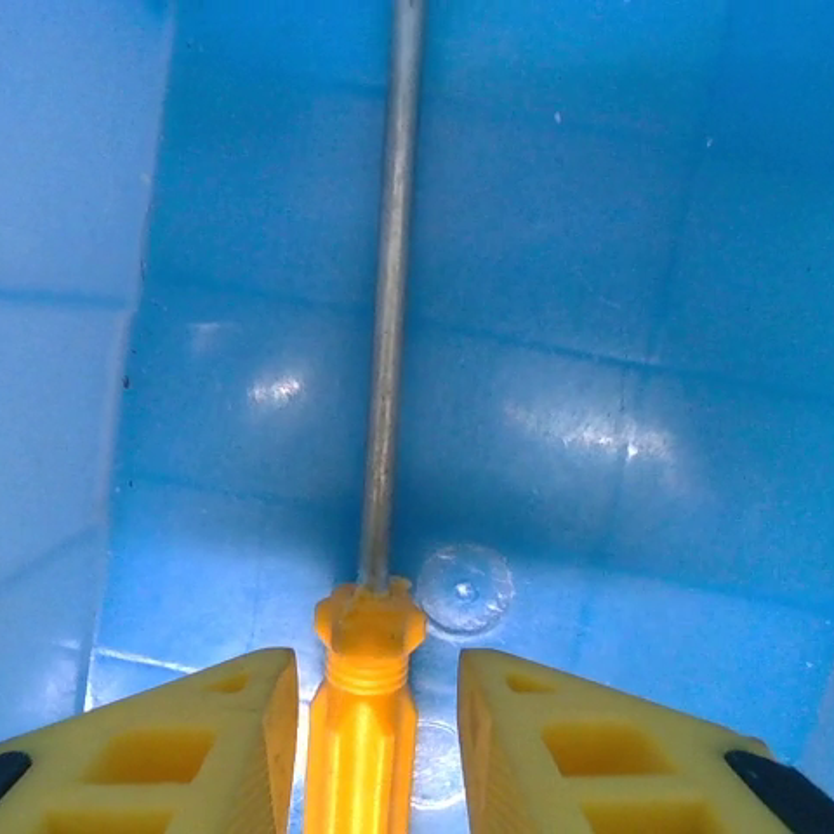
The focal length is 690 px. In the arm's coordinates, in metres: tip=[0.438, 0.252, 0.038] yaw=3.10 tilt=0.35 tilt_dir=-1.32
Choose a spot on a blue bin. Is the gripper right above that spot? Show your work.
Blue bin: pixel (600, 348)
Going straight down, the gripper lands at: (383, 658)
Gap right in the image ≈ 0.033 m
Gap up in the image ≈ 0.045 m
Image right, in the arm's axes = (cos(yaw), sin(yaw)) = (cos(3.10), sin(3.10)) = (-0.999, 0.042)
Image up, in the arm's axes = (-sin(yaw), cos(yaw)) = (-0.042, -0.999)
Move = gap right * image right + gap up * image up = 0.033 * (-0.999, 0.042) + 0.045 * (-0.042, -0.999) = (-0.035, -0.044) m
Goal = tip + move = (0.438, 0.252) + (-0.035, -0.044) = (0.403, 0.208) m
Length of the move = sqrt((-0.035)^2 + (-0.044)^2) = 0.056 m
Lined up (within 0.02 m)? 0.056 >= 0.02, so no
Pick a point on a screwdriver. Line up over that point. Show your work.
Screwdriver: pixel (365, 730)
Going straight down, the gripper lands at: (383, 658)
Gap right in the image ≈ -0.003 m
Gap up in the image ≈ -0.011 m
Image right, in the arm's axes = (cos(yaw), sin(yaw)) = (cos(3.10), sin(3.10)) = (-0.999, 0.042)
Image up, in the arm's axes = (-sin(yaw), cos(yaw)) = (-0.042, -0.999)
Move = gap right * image right + gap up * image up = -0.003 * (-0.999, 0.042) + (-0.011) * (-0.042, -0.999) = (0.003, 0.011) m
Goal = tip + move = (0.438, 0.252) + (0.003, 0.011) = (0.441, 0.263) m
Length of the move = sqrt(0.003^2 + 0.011^2) = 0.011 m
Lined up to begin with (within 0.02 m)? 0.011 < 0.02, so yes
